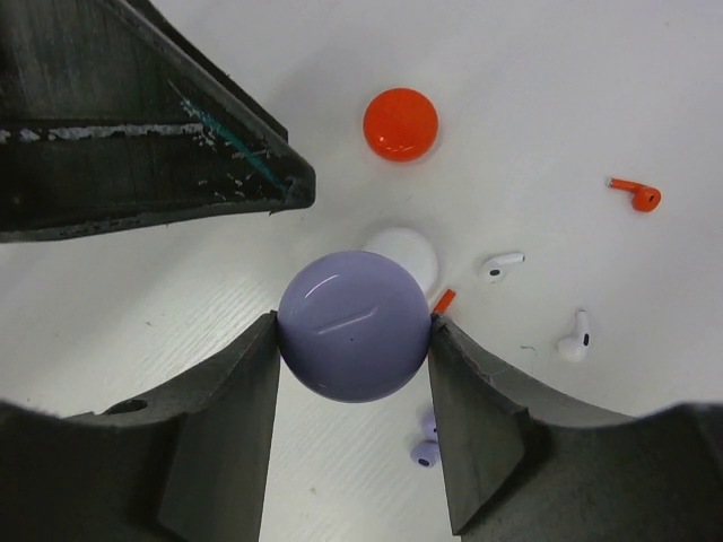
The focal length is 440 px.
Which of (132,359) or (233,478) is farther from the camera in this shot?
(132,359)

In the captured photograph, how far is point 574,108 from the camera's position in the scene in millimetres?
298

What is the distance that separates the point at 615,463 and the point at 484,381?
0.135 feet

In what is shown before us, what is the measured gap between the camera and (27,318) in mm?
291

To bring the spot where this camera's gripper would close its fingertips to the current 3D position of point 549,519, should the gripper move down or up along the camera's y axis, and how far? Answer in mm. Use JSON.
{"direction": "down", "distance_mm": 19}

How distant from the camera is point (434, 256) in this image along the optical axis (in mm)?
272

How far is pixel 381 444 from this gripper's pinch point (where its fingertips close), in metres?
0.150

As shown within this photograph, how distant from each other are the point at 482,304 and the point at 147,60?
0.755 feet

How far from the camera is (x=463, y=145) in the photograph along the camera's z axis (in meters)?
0.297

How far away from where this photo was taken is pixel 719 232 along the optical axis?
0.282 metres

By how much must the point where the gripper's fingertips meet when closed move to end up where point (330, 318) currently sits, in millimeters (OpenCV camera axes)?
(-7, -3, -20)

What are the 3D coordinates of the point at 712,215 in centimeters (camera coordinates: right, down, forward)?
(22.8, -3.7, 28.3)

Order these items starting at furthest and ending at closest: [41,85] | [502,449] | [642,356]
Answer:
[642,356]
[41,85]
[502,449]

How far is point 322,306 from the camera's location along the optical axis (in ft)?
0.425

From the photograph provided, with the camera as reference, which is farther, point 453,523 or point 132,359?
point 132,359

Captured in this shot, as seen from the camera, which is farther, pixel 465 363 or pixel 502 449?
pixel 465 363

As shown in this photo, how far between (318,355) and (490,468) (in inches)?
2.55

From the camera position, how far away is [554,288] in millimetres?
280

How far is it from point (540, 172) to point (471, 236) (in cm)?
6.4

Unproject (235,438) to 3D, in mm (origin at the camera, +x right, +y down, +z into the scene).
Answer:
(-26, 34, 91)

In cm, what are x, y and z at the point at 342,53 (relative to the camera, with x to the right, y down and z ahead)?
(-1.3, -15.5, 31.1)

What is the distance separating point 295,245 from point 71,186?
0.611 ft

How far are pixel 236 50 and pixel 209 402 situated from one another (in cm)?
30.7

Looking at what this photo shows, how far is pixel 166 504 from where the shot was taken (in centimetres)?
6.3

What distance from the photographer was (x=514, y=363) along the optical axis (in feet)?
0.900

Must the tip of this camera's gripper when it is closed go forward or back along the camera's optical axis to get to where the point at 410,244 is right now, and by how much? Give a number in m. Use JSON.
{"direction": "forward", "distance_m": 0.120}

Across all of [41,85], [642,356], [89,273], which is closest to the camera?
[41,85]
